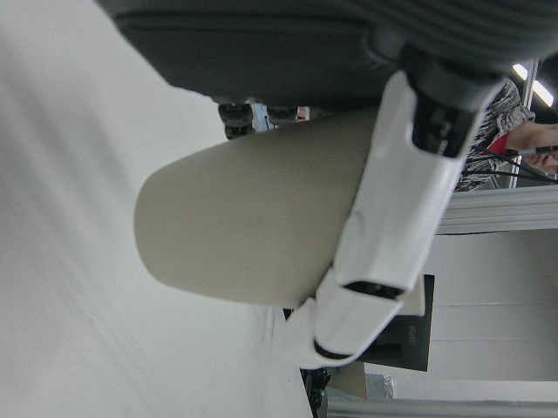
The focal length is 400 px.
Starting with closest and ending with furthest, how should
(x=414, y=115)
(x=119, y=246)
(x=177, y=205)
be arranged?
1. (x=414, y=115)
2. (x=177, y=205)
3. (x=119, y=246)

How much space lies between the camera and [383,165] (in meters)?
0.081

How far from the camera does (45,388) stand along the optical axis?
24.7cm

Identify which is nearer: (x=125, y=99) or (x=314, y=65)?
(x=314, y=65)

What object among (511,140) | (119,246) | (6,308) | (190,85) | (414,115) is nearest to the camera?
(414,115)

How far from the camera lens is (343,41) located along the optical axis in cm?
7.6

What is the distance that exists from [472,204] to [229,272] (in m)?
0.547

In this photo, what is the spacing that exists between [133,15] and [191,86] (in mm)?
24

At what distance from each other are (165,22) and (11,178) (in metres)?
0.206

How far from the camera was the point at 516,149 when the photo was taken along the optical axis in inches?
53.80

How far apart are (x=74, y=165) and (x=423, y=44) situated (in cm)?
27.5

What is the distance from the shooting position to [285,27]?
75 millimetres

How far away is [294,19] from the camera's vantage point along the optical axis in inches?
2.89

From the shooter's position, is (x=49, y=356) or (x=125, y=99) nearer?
(x=49, y=356)

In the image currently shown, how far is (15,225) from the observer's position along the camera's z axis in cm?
23.4

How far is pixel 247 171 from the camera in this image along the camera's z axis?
12.2cm

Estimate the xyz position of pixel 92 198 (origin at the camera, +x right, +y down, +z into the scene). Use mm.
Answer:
(-140, -6, 300)

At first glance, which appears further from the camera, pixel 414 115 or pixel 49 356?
pixel 49 356

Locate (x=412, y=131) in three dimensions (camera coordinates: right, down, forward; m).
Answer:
(0.025, -0.014, 0.075)

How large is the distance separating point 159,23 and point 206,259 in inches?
2.83

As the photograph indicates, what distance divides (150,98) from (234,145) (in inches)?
11.60

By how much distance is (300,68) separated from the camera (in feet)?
0.287

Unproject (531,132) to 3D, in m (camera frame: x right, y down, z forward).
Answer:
(0.815, -0.242, 1.306)
